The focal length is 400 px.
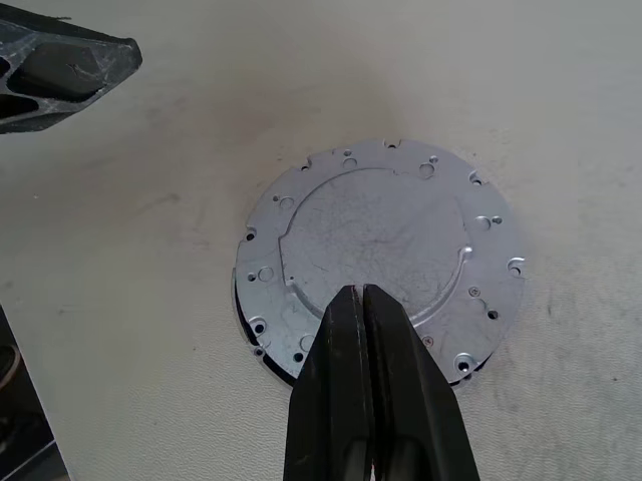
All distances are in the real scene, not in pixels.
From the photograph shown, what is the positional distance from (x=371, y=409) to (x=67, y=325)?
0.161 m

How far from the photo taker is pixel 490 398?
0.135 m

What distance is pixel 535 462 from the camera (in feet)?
0.405

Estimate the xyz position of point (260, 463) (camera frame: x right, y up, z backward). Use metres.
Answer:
(-0.020, -0.079, -0.136)

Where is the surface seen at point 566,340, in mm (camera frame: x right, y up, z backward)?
(90, -37, -142)

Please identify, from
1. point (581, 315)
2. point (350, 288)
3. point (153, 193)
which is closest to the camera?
point (350, 288)

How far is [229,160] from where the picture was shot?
20.5cm

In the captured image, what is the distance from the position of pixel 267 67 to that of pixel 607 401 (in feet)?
0.770

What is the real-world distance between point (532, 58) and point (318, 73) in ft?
0.403

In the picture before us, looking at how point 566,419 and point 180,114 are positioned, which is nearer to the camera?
point 566,419

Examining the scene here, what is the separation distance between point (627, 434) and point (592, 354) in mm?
26

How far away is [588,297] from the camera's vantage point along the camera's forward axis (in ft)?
0.484

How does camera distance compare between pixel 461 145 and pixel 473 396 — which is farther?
pixel 461 145

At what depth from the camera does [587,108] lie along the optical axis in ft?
0.651

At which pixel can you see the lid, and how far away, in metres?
(381, 229), 0.131 metres

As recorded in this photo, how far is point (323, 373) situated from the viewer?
0.067 m

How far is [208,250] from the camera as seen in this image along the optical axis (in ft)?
0.588

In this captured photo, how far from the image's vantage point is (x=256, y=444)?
0.140 metres
